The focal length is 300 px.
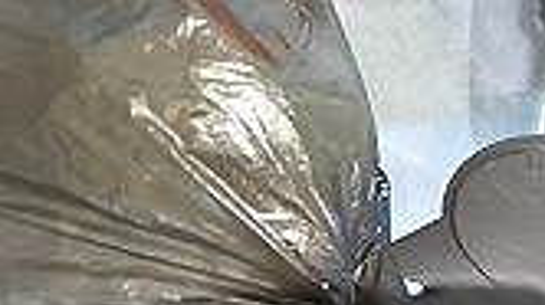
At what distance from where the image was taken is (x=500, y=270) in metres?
0.214

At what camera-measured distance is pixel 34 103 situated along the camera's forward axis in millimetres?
109

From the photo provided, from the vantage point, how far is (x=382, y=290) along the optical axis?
0.141 m

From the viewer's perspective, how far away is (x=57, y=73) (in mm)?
111

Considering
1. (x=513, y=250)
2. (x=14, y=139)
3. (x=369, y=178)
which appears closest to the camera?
(x=14, y=139)

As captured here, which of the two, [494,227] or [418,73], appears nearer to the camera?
[494,227]

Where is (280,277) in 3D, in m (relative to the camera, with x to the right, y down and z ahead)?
(0.003, 0.052, 0.123)

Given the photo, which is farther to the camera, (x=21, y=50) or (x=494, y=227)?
(x=494, y=227)

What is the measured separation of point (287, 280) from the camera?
0.405ft

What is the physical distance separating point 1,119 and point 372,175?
16.9 centimetres

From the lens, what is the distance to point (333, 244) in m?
0.130

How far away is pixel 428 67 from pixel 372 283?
1485 millimetres

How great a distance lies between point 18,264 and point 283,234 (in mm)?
98

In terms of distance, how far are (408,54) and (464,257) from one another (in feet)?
4.126

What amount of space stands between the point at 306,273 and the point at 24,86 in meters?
0.131

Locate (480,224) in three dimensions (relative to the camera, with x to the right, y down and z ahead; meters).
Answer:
(0.158, 0.055, 0.226)

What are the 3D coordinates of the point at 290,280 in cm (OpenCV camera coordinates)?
(0.8, 5.3, 12.3)

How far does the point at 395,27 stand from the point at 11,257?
1389 millimetres

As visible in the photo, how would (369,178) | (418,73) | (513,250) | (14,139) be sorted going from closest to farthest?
(14,139) < (369,178) < (513,250) < (418,73)

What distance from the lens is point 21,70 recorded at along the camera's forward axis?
0.370 ft

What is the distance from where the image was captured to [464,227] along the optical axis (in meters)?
0.230

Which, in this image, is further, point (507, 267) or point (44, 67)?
point (507, 267)

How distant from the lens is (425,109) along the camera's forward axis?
1.383 m
